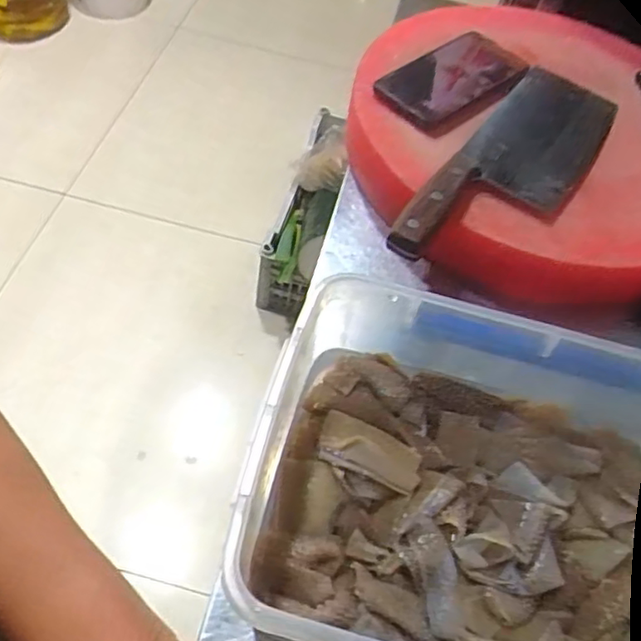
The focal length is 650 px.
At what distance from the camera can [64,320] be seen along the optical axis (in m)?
1.43

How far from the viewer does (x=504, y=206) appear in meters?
0.53

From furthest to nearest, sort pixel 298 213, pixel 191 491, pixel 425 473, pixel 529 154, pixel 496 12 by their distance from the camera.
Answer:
1. pixel 298 213
2. pixel 191 491
3. pixel 496 12
4. pixel 529 154
5. pixel 425 473

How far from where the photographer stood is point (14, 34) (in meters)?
1.91

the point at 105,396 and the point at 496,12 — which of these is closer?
the point at 496,12

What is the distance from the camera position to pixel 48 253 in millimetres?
1594

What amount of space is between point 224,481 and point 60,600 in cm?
105.6

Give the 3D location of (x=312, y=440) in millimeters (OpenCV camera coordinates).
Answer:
(-5, 76, 415)

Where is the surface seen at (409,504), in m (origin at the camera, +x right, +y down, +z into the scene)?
(0.054, 0.112, 0.398)

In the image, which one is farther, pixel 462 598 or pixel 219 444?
pixel 219 444

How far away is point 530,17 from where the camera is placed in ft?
2.41

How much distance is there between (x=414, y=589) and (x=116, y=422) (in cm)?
104.9

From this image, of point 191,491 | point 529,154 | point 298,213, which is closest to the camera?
point 529,154

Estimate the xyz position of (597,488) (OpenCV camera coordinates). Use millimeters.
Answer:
(177, 108, 418)

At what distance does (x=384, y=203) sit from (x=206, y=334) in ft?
2.97

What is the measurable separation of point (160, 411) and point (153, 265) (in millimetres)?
381

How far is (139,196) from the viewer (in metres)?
1.67

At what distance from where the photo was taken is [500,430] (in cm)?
43.5

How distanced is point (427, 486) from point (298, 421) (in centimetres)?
9.2

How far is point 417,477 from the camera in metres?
0.41

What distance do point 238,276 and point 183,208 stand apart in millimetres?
287

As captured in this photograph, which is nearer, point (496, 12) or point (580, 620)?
point (580, 620)

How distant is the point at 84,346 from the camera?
1.39m
